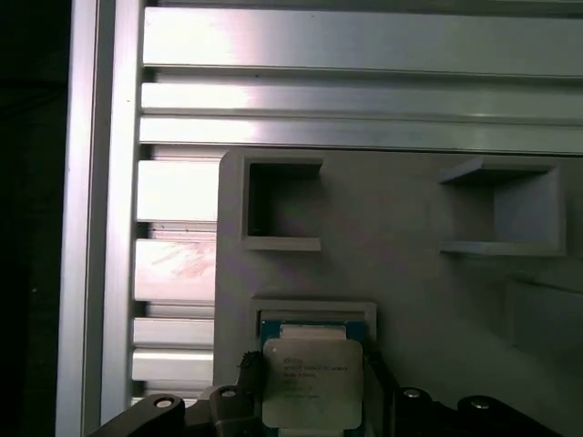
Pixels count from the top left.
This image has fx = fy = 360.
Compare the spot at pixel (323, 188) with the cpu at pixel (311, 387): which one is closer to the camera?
The cpu at pixel (311, 387)
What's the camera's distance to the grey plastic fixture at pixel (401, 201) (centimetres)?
17.5 centimetres
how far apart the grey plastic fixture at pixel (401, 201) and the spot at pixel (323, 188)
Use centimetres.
3.8 centimetres
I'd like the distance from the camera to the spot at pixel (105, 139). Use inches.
7.2 inches
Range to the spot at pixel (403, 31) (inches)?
7.2 inches
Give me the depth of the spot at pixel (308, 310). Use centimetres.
16.3 centimetres
